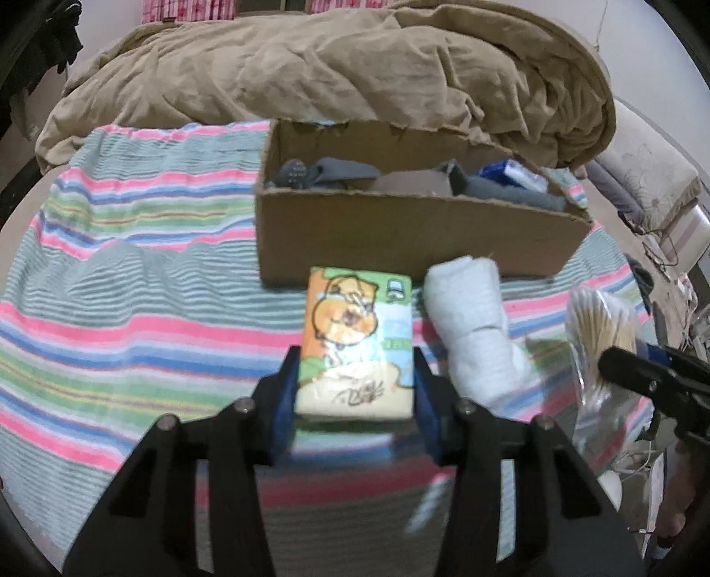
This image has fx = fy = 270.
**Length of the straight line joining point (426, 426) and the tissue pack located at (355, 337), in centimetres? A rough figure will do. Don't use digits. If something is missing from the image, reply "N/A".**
Four centimetres.

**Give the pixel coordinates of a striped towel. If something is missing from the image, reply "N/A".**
(132, 284)

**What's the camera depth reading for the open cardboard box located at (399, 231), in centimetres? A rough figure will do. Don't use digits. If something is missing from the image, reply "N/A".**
Thirteen centimetres.

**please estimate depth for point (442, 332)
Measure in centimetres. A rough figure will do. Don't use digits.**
Thirteen centimetres.

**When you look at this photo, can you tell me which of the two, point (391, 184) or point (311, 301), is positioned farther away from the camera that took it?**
Point (391, 184).

